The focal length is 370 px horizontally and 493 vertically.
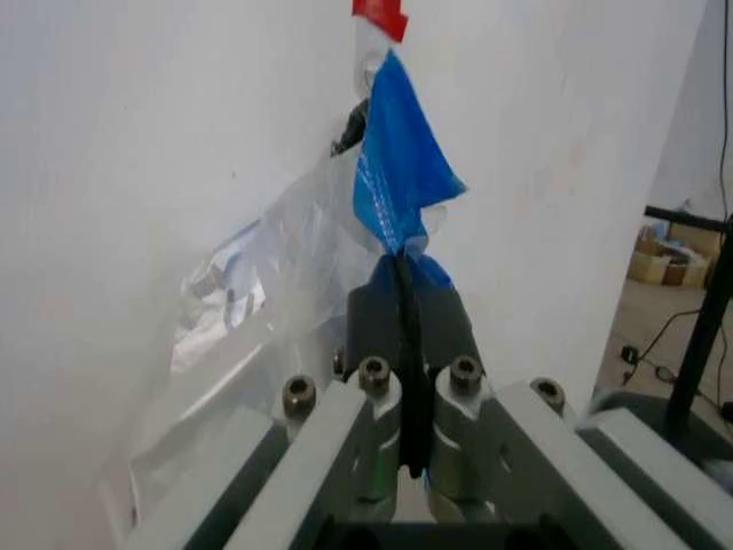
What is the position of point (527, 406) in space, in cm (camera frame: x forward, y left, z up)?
(7.3, -3.2, -1.9)

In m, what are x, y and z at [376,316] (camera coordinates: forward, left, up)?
(0.110, -0.003, -0.008)

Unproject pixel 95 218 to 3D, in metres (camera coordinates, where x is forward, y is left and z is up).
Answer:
(0.306, 0.226, 0.038)

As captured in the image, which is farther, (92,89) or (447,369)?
(92,89)

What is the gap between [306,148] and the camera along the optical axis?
0.36 meters

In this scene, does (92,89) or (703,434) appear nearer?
(92,89)

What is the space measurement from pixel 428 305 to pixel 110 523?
0.42m

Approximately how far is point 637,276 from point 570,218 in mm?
3263

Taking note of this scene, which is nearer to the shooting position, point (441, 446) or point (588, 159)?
point (441, 446)

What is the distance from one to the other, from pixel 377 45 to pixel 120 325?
1.028 feet

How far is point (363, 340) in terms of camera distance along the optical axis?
4.04 inches

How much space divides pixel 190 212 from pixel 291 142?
105mm

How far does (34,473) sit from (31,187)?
0.20m

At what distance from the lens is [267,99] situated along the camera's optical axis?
13.33 inches

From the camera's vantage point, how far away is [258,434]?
74 millimetres

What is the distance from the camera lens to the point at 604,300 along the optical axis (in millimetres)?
618

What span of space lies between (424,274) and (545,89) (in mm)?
432

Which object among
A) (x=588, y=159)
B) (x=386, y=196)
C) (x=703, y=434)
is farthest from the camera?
(x=703, y=434)

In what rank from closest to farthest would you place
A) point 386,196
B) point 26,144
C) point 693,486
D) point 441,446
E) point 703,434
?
point 693,486, point 441,446, point 386,196, point 26,144, point 703,434

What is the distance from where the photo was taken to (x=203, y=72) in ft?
1.03

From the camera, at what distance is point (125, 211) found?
314 mm

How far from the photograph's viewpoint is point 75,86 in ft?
0.92

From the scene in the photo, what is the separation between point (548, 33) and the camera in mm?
447
